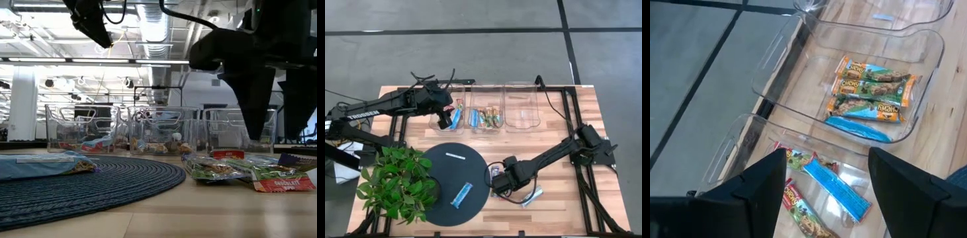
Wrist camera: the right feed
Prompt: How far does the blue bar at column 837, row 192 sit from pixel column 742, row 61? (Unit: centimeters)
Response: 170.7 cm

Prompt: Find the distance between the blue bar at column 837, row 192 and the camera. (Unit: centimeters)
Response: 31.6 cm

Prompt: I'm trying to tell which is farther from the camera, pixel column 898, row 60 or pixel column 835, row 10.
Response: Pixel column 835, row 10

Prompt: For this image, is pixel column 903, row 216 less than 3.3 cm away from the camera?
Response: Nope

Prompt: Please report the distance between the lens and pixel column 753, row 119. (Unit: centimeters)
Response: 42.1 cm

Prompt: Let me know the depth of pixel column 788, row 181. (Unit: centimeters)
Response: 36.9 cm

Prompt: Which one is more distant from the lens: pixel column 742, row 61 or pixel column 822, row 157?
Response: Pixel column 742, row 61

